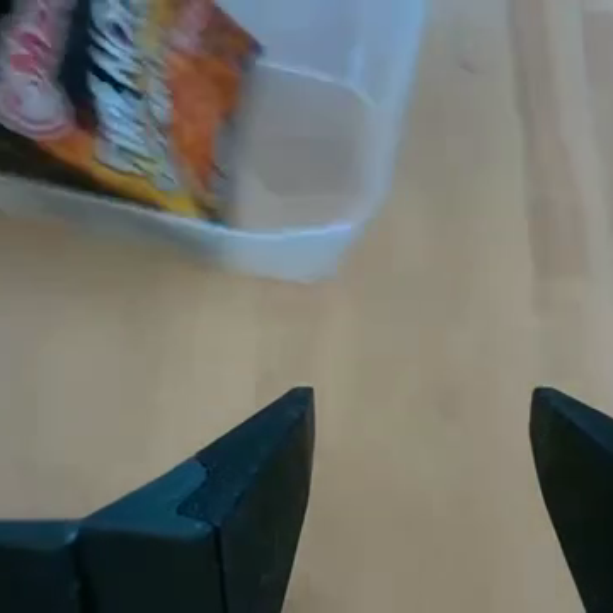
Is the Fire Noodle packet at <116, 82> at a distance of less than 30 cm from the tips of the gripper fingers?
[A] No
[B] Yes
[B] Yes
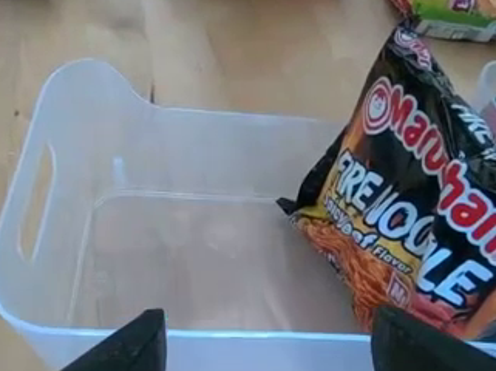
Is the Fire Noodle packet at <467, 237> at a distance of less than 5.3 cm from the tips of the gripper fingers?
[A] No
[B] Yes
[A] No
